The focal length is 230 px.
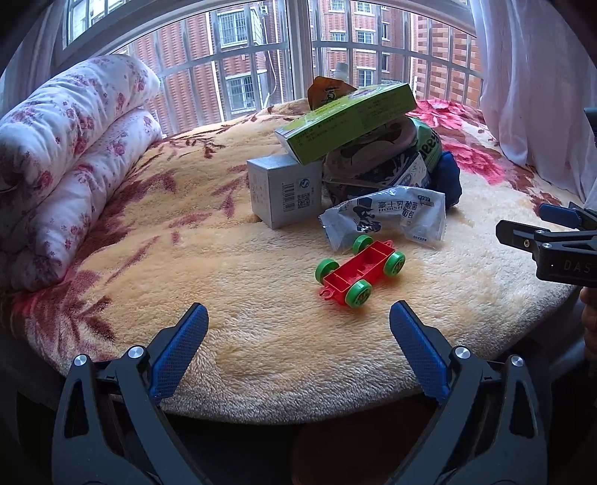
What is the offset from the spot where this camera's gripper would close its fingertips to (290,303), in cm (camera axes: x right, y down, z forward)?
(-0.7, 1.0, 3.3)

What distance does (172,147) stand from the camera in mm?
444

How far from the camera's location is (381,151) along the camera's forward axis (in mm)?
209

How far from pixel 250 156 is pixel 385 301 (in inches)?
12.69

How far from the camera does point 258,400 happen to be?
0.127m

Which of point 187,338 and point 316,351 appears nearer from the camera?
point 187,338

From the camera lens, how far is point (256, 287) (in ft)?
0.569

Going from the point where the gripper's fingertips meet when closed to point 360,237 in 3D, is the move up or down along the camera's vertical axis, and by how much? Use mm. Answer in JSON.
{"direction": "up", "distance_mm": 39}

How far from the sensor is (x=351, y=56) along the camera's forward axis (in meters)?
0.579

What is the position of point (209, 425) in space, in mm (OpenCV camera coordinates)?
(-72, 145, 127)

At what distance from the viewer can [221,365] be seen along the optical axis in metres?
0.134

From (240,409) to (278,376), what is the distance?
40mm

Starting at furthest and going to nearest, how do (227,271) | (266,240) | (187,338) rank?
(266,240)
(227,271)
(187,338)

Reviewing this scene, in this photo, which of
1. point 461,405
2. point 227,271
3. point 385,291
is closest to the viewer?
point 461,405

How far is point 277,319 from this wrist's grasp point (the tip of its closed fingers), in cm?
3.5

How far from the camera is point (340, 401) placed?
12.5 cm

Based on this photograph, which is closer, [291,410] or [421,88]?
[291,410]

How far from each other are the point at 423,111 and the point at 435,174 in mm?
536

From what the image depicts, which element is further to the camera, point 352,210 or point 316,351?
point 352,210

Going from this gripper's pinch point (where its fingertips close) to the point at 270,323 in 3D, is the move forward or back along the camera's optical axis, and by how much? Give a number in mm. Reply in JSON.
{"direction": "forward", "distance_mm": 23}

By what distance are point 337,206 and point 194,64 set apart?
0.769 metres

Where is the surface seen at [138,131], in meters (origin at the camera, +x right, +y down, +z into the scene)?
(-0.384, -0.264, 0.399)

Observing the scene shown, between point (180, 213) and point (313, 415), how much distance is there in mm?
284

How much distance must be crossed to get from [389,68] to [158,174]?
813 millimetres

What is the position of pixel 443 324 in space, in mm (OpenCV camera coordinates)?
(102, 58, 134)

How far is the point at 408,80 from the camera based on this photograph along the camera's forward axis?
0.635 meters

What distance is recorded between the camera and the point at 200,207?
0.949 feet
